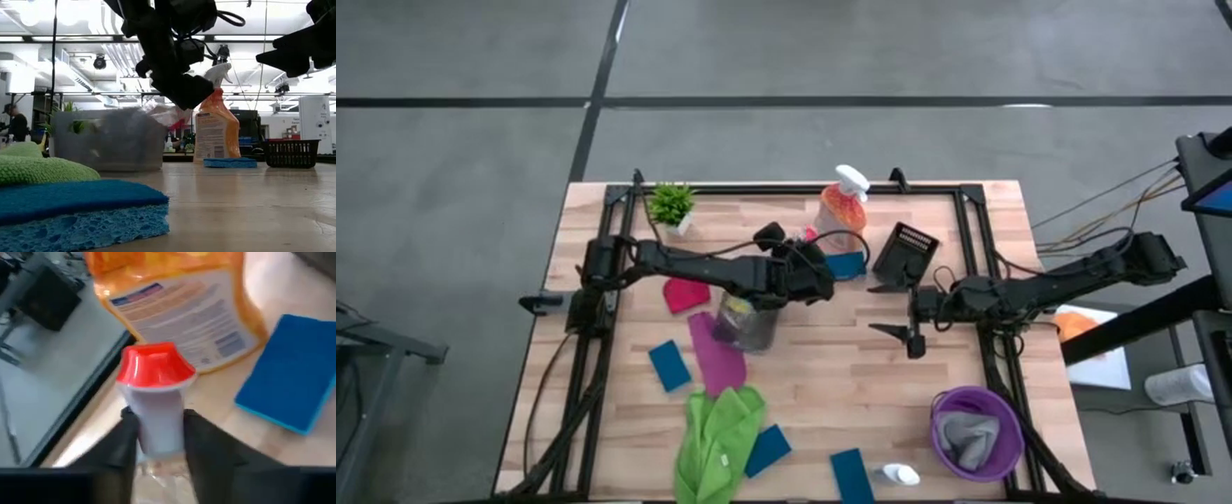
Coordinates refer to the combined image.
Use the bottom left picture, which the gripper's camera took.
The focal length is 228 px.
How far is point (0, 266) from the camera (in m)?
2.354
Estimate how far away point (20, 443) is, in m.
2.013
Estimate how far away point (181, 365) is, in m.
0.093
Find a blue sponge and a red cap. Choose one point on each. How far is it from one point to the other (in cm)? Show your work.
Blue sponge: at (302, 381), depth ~ 19.2 cm
Red cap: at (156, 367), depth ~ 9.0 cm
Offset across the image ~ 13.3 cm
Depth offset = 19.2 - 9.0 = 10.2 cm
Total distance = sqrt(offset across the image**2 + depth offset**2) = sqrt(13.3**2 + 10.2**2) = 16.8 cm
